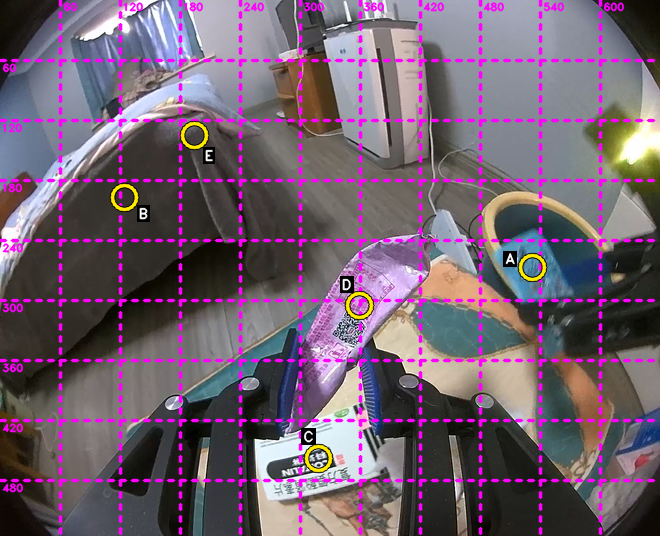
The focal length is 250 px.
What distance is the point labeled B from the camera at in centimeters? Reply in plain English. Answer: It's about 42.3 cm away.
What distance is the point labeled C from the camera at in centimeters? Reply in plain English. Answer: That's 17.6 cm.
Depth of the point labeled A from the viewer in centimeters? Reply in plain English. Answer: 15.0 cm, roughly.
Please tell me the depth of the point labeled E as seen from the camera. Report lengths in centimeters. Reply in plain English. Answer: Roughly 40.3 cm.
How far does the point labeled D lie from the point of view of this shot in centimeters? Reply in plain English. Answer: Maybe 10.5 cm.
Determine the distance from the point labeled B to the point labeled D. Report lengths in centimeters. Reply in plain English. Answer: Approximately 61.0 cm.
